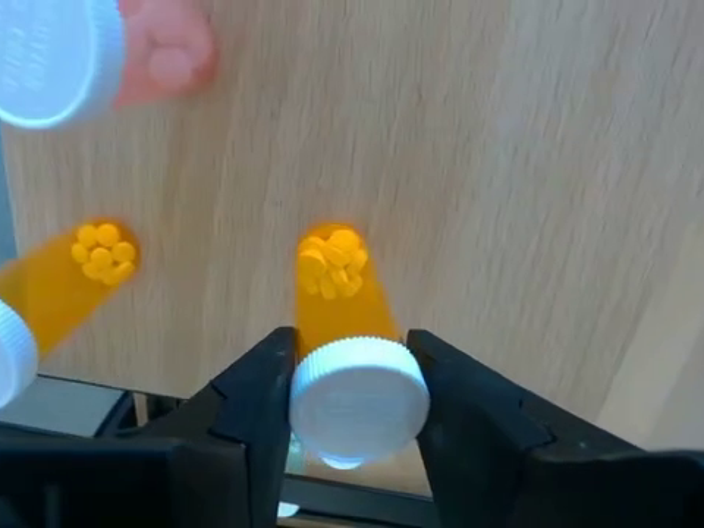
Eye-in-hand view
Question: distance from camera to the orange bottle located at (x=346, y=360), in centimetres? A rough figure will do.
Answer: Around 8 centimetres.

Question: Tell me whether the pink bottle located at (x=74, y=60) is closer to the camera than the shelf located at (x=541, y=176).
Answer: Yes

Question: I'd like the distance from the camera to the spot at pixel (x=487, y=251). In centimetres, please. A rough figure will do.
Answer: The depth is 14 centimetres.

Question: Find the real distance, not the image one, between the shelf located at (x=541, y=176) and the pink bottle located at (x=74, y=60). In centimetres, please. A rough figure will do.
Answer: Approximately 11 centimetres.

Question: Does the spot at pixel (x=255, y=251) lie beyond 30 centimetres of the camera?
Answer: No

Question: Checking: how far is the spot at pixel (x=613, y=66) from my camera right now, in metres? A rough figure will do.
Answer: I'd estimate 0.12 metres.

